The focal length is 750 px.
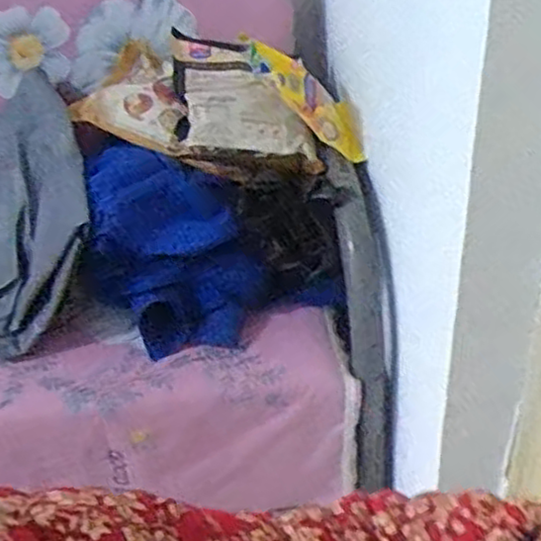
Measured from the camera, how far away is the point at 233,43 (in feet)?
4.086

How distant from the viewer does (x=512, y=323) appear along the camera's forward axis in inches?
31.37

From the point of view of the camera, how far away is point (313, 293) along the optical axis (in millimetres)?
1113

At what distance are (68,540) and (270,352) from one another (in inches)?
33.67

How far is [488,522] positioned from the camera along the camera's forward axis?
0.291m

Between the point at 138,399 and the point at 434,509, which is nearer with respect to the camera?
the point at 434,509

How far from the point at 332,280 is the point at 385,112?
0.520 metres

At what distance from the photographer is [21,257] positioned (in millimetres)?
1124

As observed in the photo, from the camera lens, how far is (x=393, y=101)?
1490 mm

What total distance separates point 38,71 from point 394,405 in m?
0.817

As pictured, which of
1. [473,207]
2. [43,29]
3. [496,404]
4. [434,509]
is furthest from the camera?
[43,29]

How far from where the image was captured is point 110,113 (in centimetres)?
118.7

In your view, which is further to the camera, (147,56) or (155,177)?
(147,56)

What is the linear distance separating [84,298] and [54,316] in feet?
0.177

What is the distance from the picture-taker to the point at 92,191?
1.045 metres

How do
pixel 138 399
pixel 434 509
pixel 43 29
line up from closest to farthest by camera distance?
pixel 434 509
pixel 138 399
pixel 43 29

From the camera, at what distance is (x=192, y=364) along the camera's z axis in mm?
1082

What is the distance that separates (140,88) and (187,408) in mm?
534

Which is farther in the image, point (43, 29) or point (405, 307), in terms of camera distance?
point (43, 29)

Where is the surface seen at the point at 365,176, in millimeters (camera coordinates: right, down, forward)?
(142, -141, 1123)

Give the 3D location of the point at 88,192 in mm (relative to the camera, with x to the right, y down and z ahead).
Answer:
(-259, -111, 1048)

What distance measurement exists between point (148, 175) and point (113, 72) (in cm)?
32.8

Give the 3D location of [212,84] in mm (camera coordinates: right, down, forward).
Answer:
(-95, -302, 1199)
